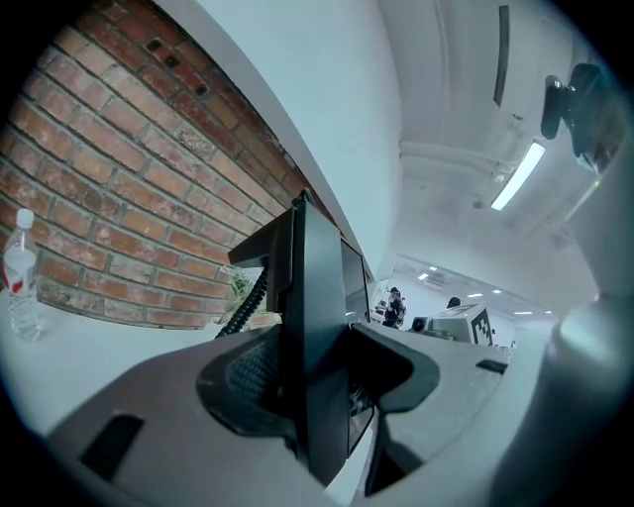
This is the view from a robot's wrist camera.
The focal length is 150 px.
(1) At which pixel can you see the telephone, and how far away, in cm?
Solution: [315, 328], 7.3 cm
